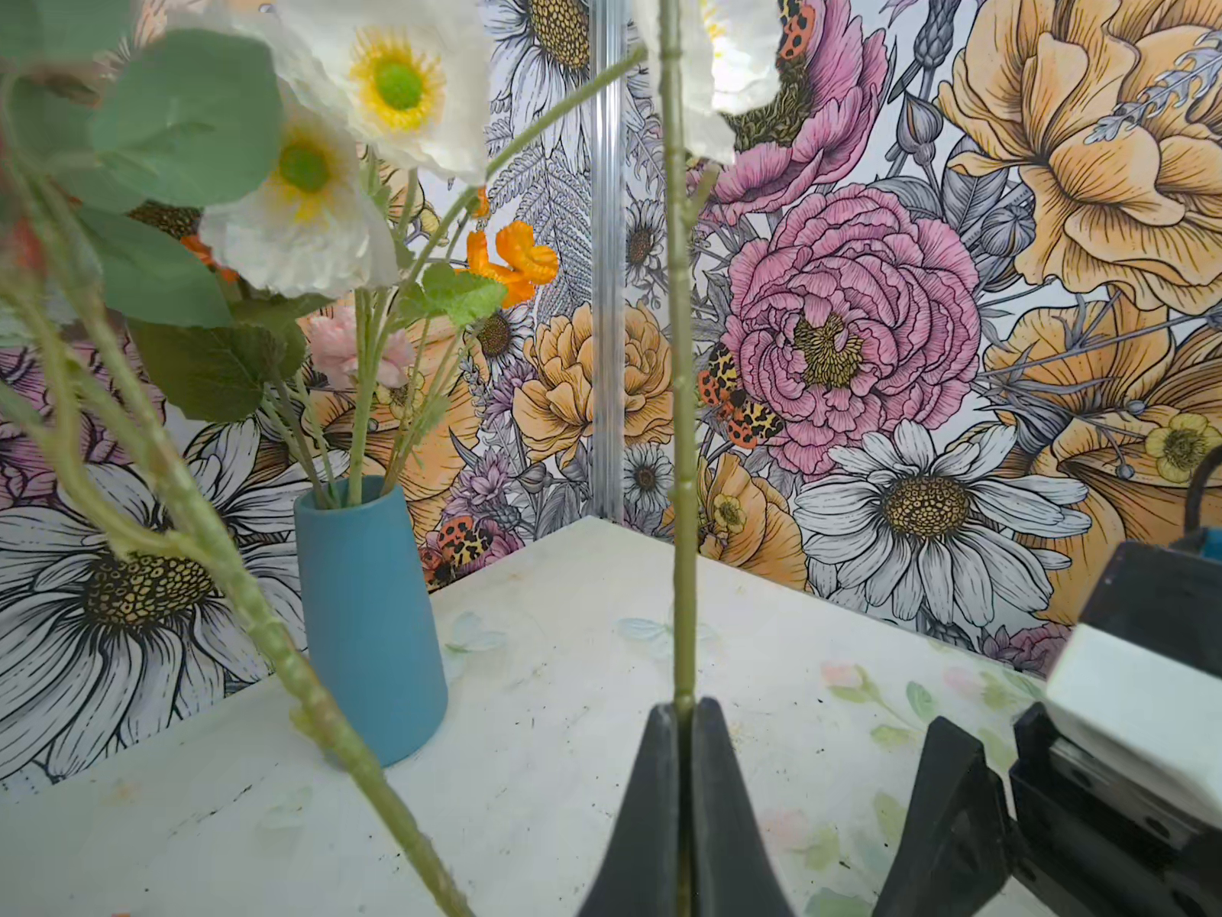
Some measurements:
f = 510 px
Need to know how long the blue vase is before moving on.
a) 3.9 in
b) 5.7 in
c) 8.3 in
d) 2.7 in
c)
